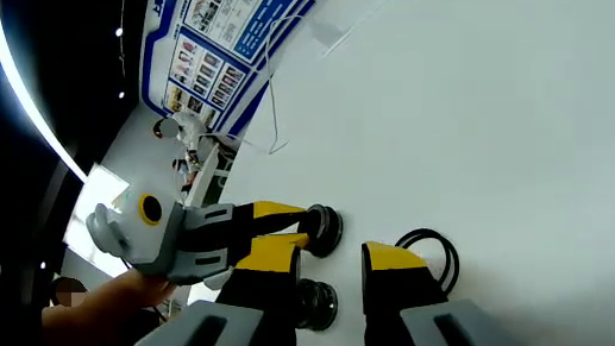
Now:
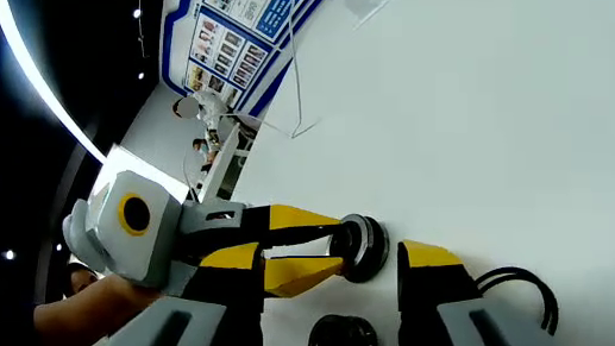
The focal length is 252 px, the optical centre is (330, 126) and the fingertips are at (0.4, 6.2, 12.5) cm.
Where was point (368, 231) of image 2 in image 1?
[325, 216]
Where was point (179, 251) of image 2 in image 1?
[182, 243]
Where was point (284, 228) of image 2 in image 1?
[264, 216]
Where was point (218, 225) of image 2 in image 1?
[214, 220]
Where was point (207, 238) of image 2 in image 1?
[207, 231]
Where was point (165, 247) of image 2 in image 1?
[172, 239]
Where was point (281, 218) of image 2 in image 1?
[262, 210]
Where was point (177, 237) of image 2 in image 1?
[181, 232]
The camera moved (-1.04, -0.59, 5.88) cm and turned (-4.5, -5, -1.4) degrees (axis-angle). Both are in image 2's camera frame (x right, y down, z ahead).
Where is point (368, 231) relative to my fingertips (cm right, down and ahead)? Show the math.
Match in image 1: (325, 216)
Lens distortion: too large to triangulate
Estimated depth: about 13.5 cm
Right of the camera: about 2.2 cm
Down from the camera: about 6.0 cm
From the fingertips = (right, down, depth) - fingertips = (2.2, 6.0, 13.5) - (0.4, 6.2, 12.5) = (1.8, -0.2, 1.0) cm
Is that point where the fingertips would close? maybe
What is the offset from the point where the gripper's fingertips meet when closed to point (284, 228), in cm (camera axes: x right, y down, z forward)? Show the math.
Match in image 1: (264, 216)
Lens distortion: small
Without the rotation = (264, 216) rotated by (4.5, 5, 1.4) degrees = (286, 192)
Shift in y = 192 - 228 = -36 px
Pixels from centre = 192 - 126 = 66 px
Depth = (focal length * move down - pixels from centre * move ahead) / shift = (252 * (-0.59) - 66 * 5.88) / (-36) = (-148.68 - 388.08) / (-36) = -536.76 / (-36) = 14.9 cm
Right of the camera: about -2.9 cm
Down from the camera: about 6.5 cm
From the fingertips = (right, down, depth) - fingertips = (-2.9, 6.5, 14.9) - (0.4, 6.2, 12.5) = (-3.3, 0.3, 2.4) cm
Is that point where the fingertips would close? no
